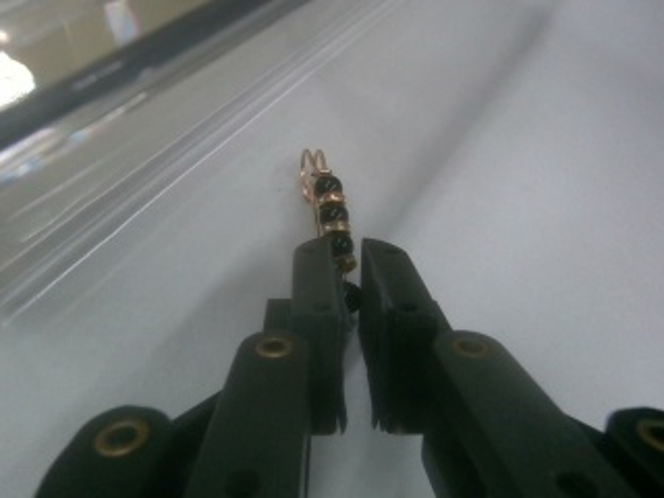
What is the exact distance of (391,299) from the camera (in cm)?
7.8

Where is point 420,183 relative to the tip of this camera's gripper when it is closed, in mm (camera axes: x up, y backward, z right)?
(28, -31, 26)

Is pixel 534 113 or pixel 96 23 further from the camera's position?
pixel 534 113

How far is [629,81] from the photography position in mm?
206

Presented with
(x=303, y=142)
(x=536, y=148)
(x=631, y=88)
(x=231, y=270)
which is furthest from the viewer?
(x=631, y=88)

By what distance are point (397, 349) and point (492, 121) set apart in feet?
0.407

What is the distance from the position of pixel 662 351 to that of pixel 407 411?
0.096m

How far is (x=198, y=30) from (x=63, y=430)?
0.418ft

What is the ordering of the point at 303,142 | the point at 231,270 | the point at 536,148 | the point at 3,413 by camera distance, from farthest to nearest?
1. the point at 536,148
2. the point at 303,142
3. the point at 231,270
4. the point at 3,413

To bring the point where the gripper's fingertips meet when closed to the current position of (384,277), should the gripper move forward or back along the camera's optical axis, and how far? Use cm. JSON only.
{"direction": "back", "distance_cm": 2.9}

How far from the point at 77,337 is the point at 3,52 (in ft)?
0.314

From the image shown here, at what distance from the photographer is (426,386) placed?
0.073m

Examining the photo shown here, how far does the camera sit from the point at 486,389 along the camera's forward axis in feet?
0.197

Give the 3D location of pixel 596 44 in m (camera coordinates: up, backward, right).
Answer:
(0.096, -0.218, 0.123)

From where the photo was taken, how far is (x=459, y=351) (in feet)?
0.224

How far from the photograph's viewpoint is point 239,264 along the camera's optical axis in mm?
115

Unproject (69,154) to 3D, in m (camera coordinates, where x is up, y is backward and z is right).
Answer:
(0.026, -0.119, -0.072)

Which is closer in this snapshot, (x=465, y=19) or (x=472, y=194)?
(x=472, y=194)

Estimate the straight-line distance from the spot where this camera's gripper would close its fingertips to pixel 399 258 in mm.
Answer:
25

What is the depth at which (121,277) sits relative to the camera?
10.6 cm

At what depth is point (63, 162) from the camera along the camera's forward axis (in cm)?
11.7

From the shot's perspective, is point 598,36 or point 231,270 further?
point 598,36

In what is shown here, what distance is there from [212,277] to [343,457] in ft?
0.171

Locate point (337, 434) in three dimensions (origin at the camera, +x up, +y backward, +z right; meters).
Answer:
(-0.041, -0.099, 0.001)

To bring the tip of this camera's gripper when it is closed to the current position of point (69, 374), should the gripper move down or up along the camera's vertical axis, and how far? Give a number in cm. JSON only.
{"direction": "down", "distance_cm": 1.9}

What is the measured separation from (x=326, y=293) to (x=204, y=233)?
2.06 inches

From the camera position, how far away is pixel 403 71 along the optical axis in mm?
174
